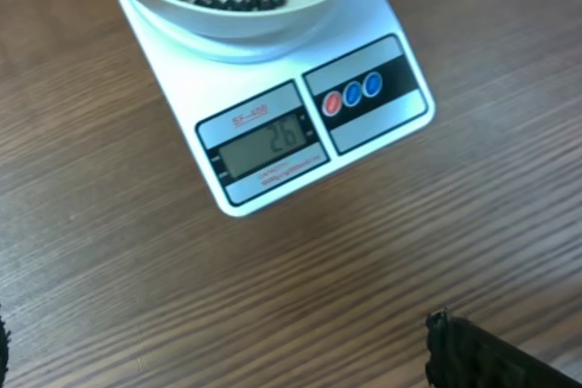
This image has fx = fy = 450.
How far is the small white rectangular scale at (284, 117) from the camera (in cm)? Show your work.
Real span ≈ 15.0 cm
Opposite edges: (171, 107), (386, 4)
Span in the image = √((386 - 171)² + (107 - 4)²) = 238 px
Distance = focal length · real span / span in the image = 450 · 15.0 / 238 = 28.4 cm
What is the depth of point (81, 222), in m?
0.28
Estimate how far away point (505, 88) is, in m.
0.31
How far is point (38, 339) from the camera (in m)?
0.27
